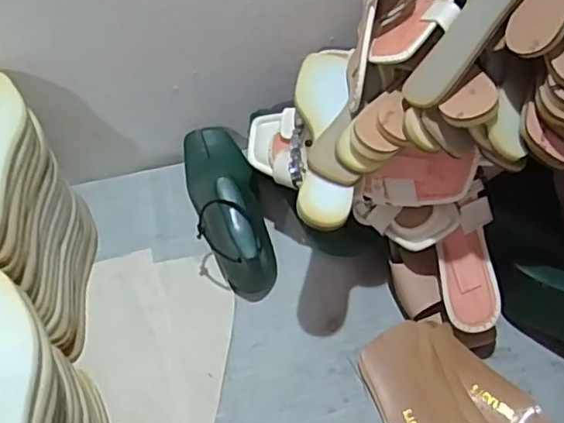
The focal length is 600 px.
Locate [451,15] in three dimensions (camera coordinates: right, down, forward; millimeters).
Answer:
(158, -183, 543)

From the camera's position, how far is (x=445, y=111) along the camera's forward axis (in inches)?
20.09

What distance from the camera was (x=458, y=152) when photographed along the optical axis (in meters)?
0.531

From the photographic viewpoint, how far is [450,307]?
0.619 m

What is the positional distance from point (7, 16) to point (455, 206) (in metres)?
0.504

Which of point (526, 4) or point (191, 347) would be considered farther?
point (191, 347)

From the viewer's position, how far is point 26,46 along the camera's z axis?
26.19 inches

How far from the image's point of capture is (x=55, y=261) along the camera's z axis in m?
0.656

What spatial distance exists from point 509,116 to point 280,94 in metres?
0.341

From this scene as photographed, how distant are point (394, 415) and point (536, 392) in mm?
152

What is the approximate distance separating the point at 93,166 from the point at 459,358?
1.706ft

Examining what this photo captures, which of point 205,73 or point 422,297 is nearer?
point 422,297

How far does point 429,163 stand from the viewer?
0.604 metres

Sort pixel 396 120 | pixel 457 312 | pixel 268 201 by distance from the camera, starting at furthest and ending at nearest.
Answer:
pixel 268 201 > pixel 457 312 > pixel 396 120

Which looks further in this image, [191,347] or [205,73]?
[205,73]

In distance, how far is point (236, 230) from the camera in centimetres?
67.4

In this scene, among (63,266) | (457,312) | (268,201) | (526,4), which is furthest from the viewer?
(268,201)

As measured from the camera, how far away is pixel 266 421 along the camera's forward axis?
2.001 ft

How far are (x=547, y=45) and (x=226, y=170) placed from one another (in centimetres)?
42.1

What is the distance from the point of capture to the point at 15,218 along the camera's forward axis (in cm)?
57.7

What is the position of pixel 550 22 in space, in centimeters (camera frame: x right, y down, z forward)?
(22.1, -15.5, 47.1)

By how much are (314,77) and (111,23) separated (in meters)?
0.227

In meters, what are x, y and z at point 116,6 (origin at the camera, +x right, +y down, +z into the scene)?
(-0.174, -0.219, 0.656)
